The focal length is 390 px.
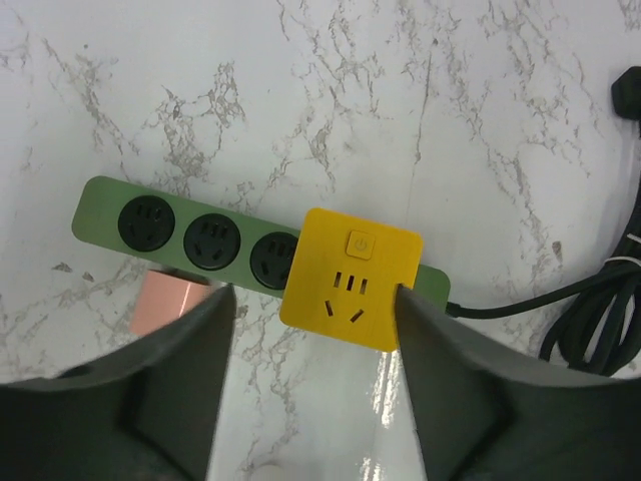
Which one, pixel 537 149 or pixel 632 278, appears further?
pixel 537 149

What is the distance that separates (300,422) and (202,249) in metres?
0.136

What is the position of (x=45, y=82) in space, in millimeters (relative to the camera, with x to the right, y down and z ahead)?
(-208, -121, 295)

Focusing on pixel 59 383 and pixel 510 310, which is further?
pixel 510 310

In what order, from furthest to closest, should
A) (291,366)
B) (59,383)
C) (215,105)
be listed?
(215,105) → (291,366) → (59,383)

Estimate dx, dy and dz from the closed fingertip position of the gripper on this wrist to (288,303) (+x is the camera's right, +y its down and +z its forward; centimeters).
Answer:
(-1.2, 0.9, 3.9)

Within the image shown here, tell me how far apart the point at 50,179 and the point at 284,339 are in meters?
0.209

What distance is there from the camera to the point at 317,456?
266mm

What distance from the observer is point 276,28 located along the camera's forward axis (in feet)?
0.986

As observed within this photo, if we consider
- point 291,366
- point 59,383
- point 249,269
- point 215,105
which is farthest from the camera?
point 215,105

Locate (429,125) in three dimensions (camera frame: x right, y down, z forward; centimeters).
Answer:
(8.3, -8.6, 29.2)

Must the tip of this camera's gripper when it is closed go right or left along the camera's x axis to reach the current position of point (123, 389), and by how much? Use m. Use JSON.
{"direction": "left", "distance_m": 0.032}

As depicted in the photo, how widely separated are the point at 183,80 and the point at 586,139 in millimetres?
307

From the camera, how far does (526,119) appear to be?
0.963ft

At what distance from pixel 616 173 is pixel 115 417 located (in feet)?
1.147

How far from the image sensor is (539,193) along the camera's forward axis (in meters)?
0.287

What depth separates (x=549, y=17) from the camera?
11.93 inches

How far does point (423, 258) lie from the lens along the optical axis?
28.1cm

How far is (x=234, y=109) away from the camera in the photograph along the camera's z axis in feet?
0.961

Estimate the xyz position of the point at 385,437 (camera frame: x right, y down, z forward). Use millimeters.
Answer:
(46, 135, 268)

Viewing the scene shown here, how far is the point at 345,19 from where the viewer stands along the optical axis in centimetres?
30.2

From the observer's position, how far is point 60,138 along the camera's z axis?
290 millimetres

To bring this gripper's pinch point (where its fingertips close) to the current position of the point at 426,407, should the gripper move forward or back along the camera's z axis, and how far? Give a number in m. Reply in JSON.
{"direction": "back", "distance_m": 0.043}

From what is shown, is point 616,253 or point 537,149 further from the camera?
point 537,149

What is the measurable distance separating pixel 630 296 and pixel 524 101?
15.5 cm

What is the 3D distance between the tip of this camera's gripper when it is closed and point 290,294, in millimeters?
41

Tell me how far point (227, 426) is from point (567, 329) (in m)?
0.242
